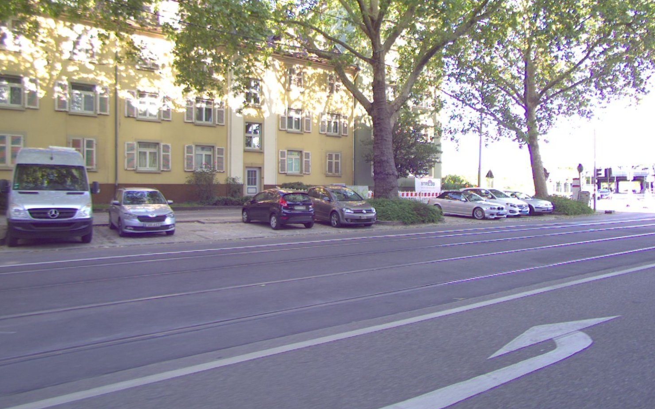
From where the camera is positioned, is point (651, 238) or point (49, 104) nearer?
point (651, 238)

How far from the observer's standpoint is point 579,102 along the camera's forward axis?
1222 inches

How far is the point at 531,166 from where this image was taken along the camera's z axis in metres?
29.6

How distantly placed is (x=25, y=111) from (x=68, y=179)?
12462 millimetres

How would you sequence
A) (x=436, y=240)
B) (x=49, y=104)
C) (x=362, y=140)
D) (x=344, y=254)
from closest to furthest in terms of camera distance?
(x=344, y=254), (x=436, y=240), (x=49, y=104), (x=362, y=140)

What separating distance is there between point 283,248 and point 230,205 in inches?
591

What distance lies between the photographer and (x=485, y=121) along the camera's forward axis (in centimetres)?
3118

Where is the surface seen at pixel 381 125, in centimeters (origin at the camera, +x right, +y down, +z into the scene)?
(248, -356, 2032)

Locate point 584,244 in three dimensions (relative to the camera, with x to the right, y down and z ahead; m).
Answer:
(6.45, 0.96, 11.35)

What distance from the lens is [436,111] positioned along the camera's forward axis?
3930 centimetres

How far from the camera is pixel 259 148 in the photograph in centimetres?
2943

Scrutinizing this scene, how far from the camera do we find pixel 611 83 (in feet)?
104

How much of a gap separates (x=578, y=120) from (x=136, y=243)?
32.6 m

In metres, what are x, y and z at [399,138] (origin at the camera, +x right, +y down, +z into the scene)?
(5.10, -4.55, 31.28)

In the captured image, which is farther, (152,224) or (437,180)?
(437,180)

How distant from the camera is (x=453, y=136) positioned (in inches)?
1281

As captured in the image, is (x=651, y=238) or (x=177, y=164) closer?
(x=651, y=238)

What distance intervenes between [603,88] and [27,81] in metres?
33.2

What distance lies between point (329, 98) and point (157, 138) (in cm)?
1326

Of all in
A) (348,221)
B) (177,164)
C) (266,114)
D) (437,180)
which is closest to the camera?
(348,221)

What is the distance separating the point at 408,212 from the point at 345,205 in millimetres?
3683

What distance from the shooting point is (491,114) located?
26.5 meters

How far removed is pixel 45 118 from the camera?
22208mm
